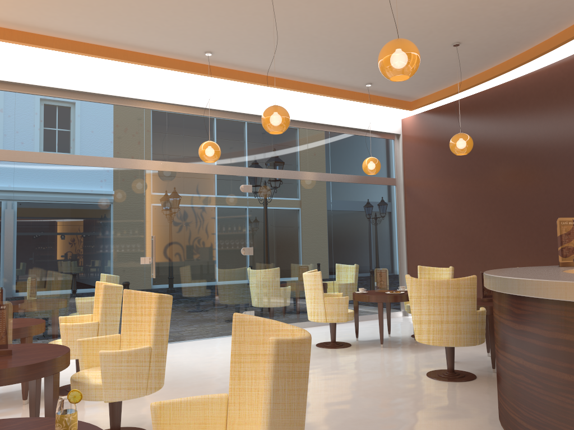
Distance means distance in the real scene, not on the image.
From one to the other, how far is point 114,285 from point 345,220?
16.3ft

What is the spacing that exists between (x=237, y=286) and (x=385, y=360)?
283 cm

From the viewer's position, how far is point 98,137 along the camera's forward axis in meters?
6.84

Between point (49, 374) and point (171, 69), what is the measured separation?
16.4 ft

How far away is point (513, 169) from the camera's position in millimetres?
7487

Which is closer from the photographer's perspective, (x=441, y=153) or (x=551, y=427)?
(x=551, y=427)

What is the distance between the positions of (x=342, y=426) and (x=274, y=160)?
525cm

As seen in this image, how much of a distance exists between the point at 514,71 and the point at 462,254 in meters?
2.99

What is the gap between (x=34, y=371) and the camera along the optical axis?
2.84 meters

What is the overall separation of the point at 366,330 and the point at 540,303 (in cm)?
536

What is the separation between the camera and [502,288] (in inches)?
120

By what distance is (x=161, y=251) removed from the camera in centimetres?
716

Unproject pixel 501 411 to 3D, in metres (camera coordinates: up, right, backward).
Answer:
(-1.30, 1.42, -3.29)

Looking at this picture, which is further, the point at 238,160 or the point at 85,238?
the point at 238,160

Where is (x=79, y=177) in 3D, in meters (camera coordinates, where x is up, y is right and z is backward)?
(0.50, -2.78, -6.68)

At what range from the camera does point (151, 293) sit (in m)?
3.85

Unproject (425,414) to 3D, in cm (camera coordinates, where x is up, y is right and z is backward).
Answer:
(-154, 108, -385)

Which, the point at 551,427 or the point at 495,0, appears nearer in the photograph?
the point at 551,427

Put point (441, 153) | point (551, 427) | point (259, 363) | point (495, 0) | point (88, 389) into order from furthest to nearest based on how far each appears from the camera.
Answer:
point (441, 153), point (495, 0), point (88, 389), point (551, 427), point (259, 363)

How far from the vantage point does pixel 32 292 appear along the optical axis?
6.29 metres

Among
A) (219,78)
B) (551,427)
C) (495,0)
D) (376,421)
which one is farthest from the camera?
(219,78)

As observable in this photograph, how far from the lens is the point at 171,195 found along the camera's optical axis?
23.9 feet

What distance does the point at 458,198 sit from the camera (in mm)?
8446
